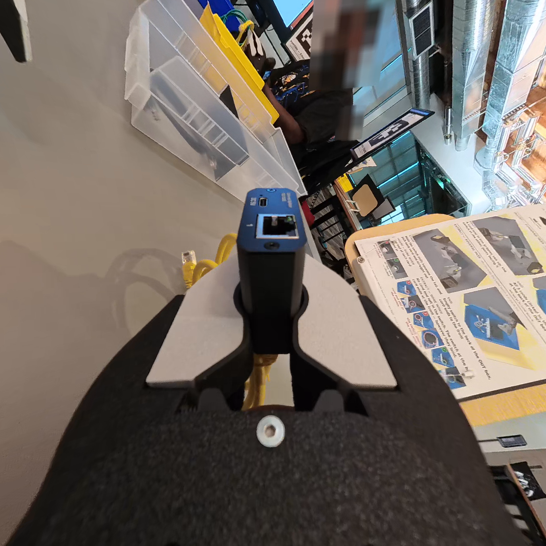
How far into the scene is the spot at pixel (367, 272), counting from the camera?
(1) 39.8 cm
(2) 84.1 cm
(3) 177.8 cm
(1) 39.8 cm
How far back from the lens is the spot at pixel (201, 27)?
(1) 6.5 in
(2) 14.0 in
(2) 14.0 in
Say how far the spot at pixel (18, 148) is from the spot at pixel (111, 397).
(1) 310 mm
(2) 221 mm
(2) 221 mm
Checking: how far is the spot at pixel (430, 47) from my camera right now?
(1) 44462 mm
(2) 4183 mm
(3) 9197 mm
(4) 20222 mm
(2) 4183 mm
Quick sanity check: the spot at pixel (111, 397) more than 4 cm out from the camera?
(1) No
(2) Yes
(2) Yes
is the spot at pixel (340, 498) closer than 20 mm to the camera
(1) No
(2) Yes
(1) No
